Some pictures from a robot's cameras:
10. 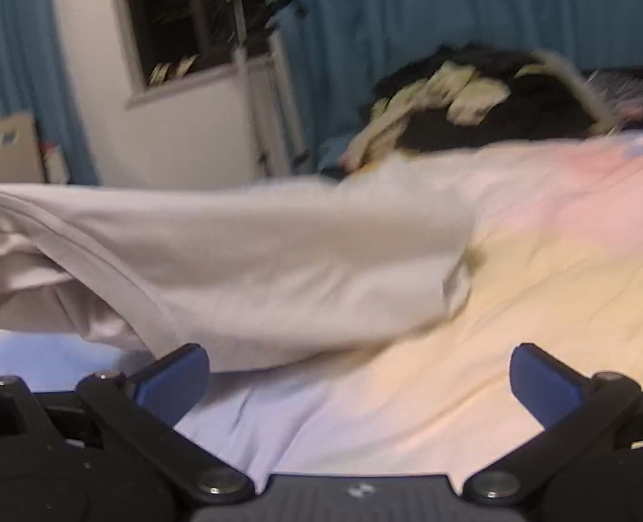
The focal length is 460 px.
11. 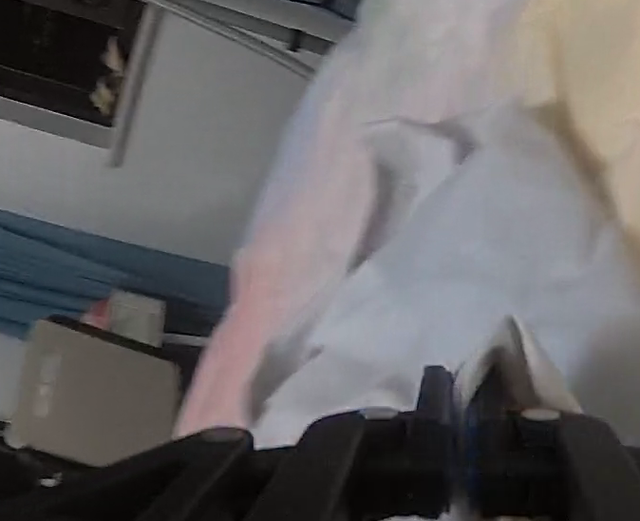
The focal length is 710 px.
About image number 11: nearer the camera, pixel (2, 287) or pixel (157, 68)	Pixel (157, 68)
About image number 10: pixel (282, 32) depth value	1.29 m
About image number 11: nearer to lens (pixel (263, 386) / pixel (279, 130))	Pixel (263, 386)
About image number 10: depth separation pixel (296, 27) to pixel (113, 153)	0.47 m
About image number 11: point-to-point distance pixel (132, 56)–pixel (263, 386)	1.41 m
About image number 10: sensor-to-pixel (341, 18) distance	1.44 m
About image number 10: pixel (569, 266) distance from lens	0.36 m
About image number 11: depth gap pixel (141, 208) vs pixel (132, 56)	0.31 m
